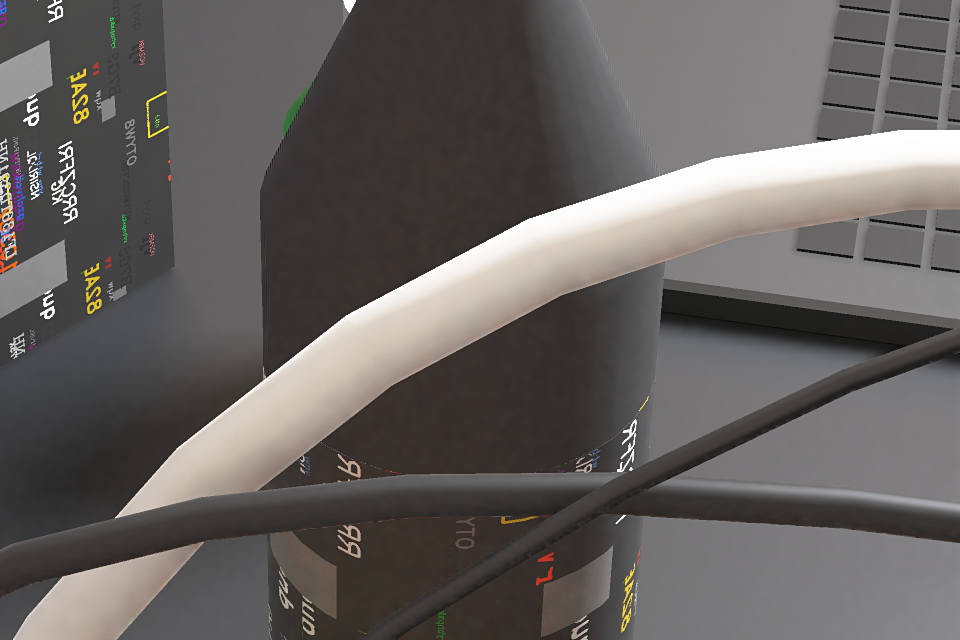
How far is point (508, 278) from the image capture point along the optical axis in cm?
37.4

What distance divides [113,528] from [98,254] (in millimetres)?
440

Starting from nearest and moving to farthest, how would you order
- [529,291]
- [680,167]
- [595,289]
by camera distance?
[529,291], [595,289], [680,167]

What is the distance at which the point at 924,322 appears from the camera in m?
0.792

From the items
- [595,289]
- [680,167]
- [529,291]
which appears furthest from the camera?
[680,167]

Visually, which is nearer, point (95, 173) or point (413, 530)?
point (413, 530)

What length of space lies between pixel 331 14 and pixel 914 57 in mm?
187

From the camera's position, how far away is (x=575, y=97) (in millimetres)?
500

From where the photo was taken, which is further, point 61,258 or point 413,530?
point 61,258

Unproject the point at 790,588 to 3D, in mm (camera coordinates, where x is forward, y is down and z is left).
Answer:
(722, 68, -78)

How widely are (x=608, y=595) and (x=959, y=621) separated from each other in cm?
18.0

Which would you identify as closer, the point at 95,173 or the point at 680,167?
the point at 95,173

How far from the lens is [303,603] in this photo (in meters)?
0.562

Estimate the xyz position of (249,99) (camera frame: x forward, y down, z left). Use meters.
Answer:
(0.887, -0.068, 0.071)

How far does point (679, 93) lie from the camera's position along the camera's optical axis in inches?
34.45

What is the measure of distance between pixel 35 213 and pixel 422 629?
256mm

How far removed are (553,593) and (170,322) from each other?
27.5 cm

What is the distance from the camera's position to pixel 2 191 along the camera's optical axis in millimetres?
750

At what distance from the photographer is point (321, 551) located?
21.58 inches

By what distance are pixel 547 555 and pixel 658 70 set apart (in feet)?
1.204

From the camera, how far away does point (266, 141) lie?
870 mm

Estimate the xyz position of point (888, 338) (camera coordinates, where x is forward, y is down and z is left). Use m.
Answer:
(0.797, 0.005, -0.113)

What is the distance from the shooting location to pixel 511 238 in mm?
376
